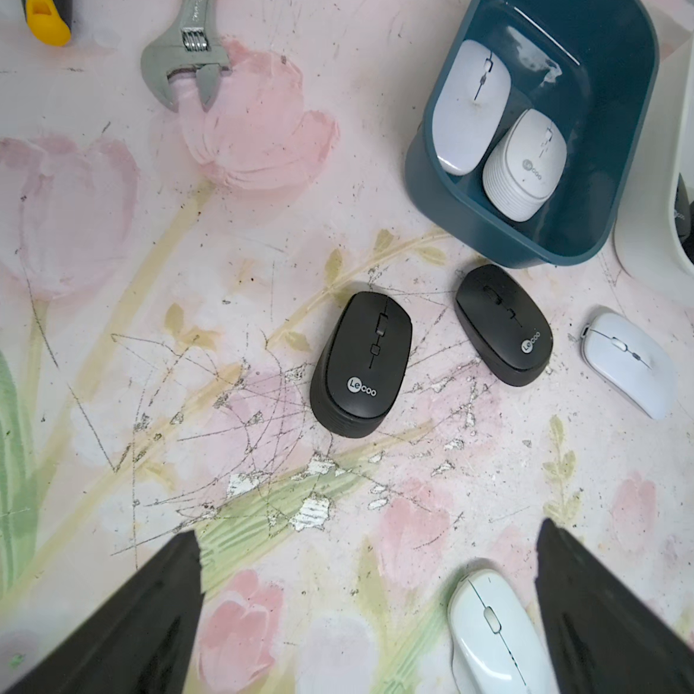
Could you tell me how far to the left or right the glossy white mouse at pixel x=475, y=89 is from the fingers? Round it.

Right 3 inches

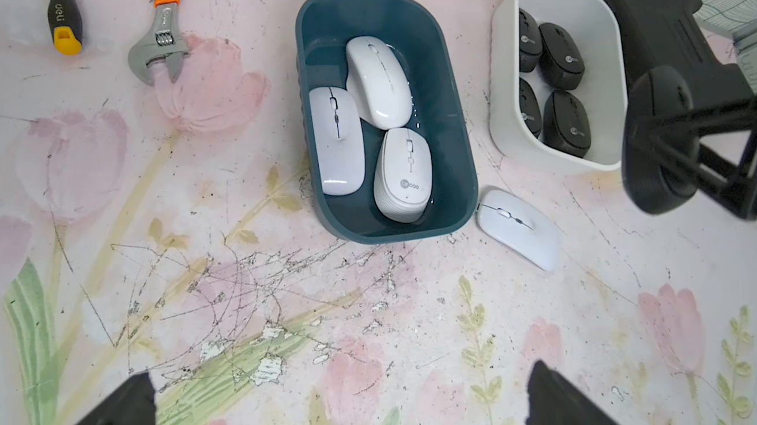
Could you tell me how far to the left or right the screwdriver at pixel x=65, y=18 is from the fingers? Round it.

Left 10 inches

